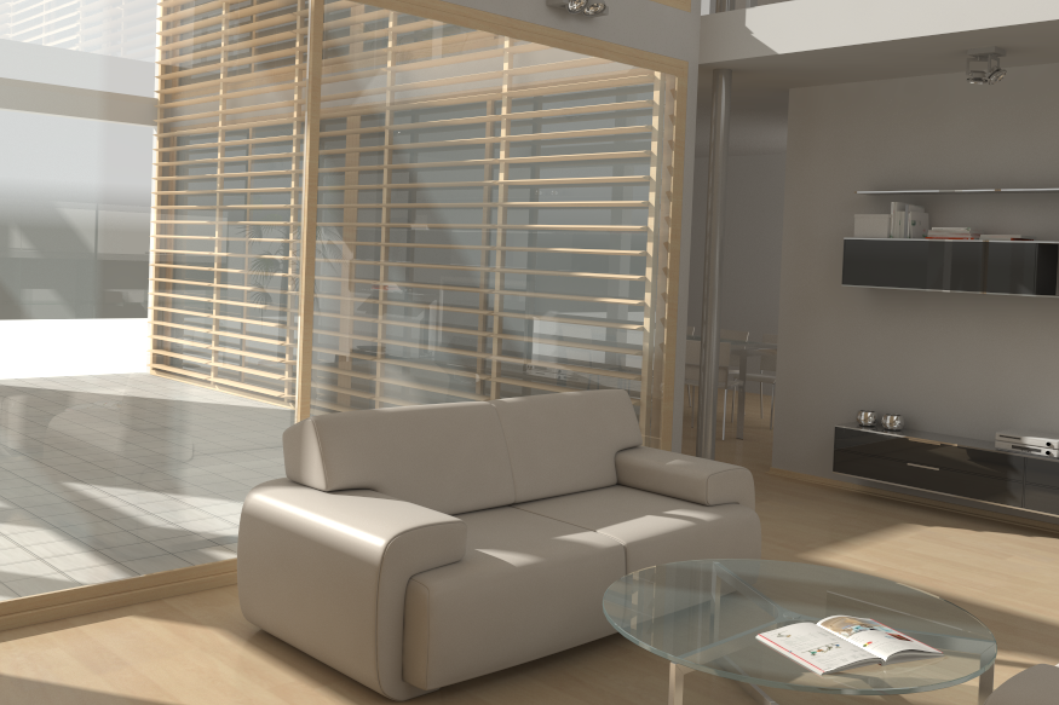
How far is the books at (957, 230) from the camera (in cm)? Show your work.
Edges: (928, 232), (980, 232)
Physical size: about 31.5 cm
Size in pixels = 980 - 928 = 52 px
Focal length: about 1070 px
Distance from the camera = focal length * physical size / size in pixels = 1070 * 31.5 / 52 = 648.2 cm
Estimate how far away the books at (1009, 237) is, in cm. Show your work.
Edges: (980, 237), (1032, 237)
Physical size: about 29.9 cm
Size in pixels = 1032 - 980 = 52 px
Distance from the camera = focal length * physical size / size in pixels = 1070 * 29.9 / 52 = 615.2 cm
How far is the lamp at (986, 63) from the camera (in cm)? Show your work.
Edges: (966, 69), (1005, 69)
Physical size: about 21.8 cm
Size in pixels = 1005 - 966 = 39 px
Distance from the camera = focal length * physical size / size in pixels = 1070 * 21.8 / 39 = 598.1 cm
